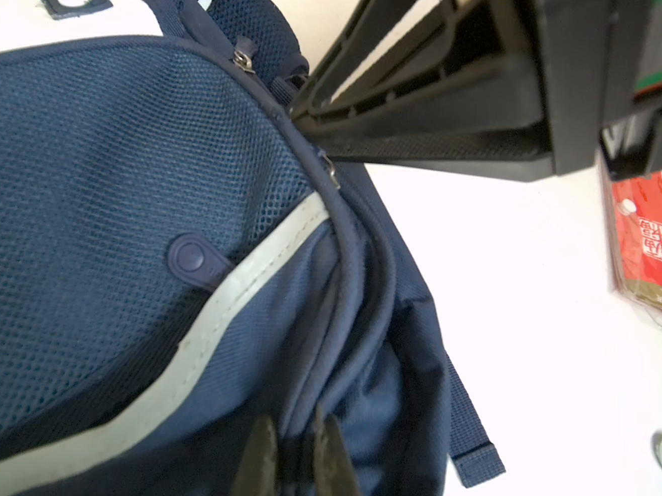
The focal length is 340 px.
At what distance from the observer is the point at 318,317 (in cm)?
10.0

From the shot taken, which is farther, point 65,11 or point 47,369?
point 65,11

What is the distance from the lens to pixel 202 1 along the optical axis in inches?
7.18

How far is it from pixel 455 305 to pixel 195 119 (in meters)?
0.195

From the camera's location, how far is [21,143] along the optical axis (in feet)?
0.286

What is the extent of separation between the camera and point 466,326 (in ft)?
0.763

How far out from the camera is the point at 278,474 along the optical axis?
0.080m

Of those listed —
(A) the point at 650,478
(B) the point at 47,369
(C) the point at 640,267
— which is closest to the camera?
(B) the point at 47,369

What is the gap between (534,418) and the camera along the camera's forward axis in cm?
22.3

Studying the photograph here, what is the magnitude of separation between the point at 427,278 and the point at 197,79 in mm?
181

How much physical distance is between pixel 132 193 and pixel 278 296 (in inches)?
2.12

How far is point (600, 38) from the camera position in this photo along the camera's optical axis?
0.243 ft

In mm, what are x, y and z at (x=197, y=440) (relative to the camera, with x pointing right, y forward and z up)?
(-41, 99, -55)

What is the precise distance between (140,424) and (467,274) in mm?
219

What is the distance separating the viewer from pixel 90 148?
0.313 ft

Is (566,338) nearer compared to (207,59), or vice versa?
(207,59)

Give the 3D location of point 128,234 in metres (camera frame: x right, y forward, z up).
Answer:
(-0.060, 0.093, 0.004)

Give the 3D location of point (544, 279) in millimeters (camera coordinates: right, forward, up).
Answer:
(155, 267, -21)

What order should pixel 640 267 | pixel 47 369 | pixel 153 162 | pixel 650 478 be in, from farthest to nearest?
1. pixel 640 267
2. pixel 650 478
3. pixel 153 162
4. pixel 47 369

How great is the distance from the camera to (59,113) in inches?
3.71

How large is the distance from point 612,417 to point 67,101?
13.12 inches

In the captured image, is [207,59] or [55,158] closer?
[55,158]

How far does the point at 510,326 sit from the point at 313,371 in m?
0.198
